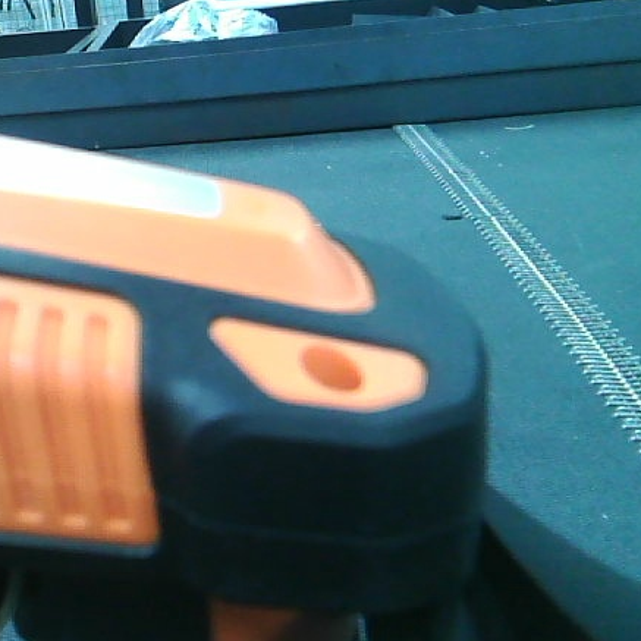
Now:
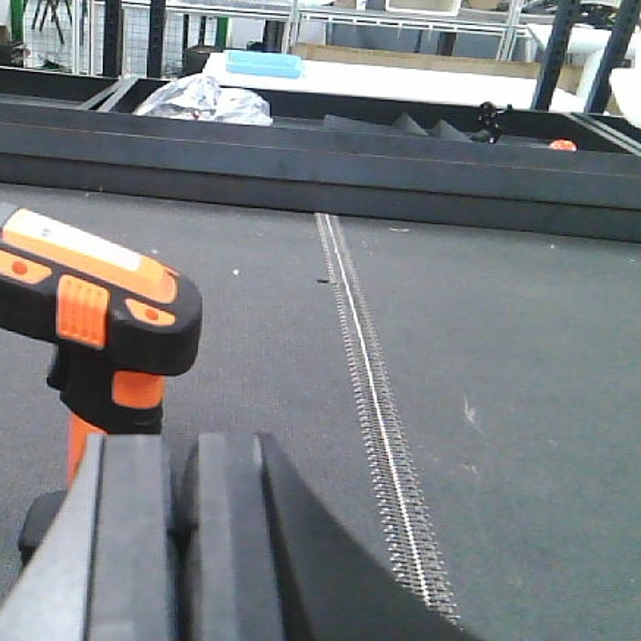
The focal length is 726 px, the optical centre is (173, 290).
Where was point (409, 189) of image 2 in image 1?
[525, 69]
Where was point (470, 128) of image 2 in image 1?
[516, 6]
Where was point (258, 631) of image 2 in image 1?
out of view
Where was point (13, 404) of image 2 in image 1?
hidden
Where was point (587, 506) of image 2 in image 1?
out of view
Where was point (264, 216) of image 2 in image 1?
[327, 142]
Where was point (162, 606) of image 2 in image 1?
out of view
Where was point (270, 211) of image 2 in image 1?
[332, 135]
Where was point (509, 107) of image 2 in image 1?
out of view
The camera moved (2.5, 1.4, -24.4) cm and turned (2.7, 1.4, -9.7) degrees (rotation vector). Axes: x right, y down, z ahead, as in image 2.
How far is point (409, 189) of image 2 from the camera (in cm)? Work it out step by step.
Same point in image 1: (525, 69)
Lens distortion: small
Without the rotation = (525, 69) rotated by (-2.7, -1.4, 9.7) degrees = (528, 167)
Parallax in x = 528 − 409 = 119 px
Pixels from centre = 528 − 173 = 355 px
Depth = (focal length × move right − pixels from centre × move ahead) / parallax = (726 × 2.5 − 355 × (-24.4)) / 119 = (1815 − (-8662)) / 119 = 10477 / 119 = 88.0 cm
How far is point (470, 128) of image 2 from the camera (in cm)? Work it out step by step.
Same point in image 1: (516, 6)
Lens distortion: small
Without the rotation = (516, 6) rotated by (-2.7, -1.4, 9.7) degrees = (528, 106)
Parallax in x = 528 − 470 = 58 px
Pixels from centre = 528 − 173 = 355 px
Depth = (focal length × move right − pixels from centre × move ahead) / parallax = (726 × 2.5 − 355 × (-24.4)) / 58 = (1815 − (-8662)) / 58 = 10477 / 58 = 180.6 cm
